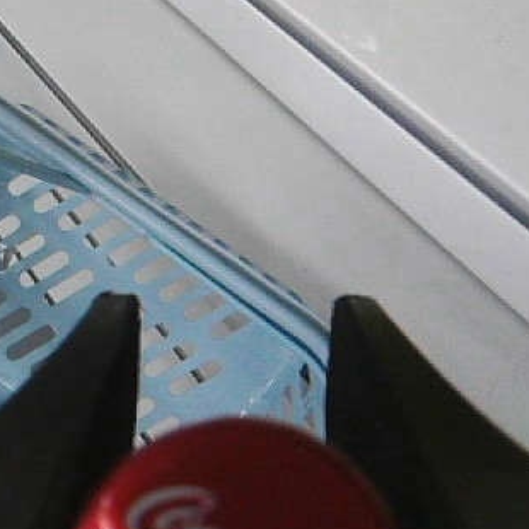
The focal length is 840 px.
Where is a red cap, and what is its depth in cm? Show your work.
Location: (229, 500)
Endpoints: (94, 499), (379, 499)
Size in the image = 379 - 94 = 285 px
Actual size ~ 2.4 cm
Depth = focal length * actual size / size in the image = 840 * 2.4 / 285 = 7.1 cm
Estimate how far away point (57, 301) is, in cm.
48.7
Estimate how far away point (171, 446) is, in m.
0.072
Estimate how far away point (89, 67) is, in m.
0.750
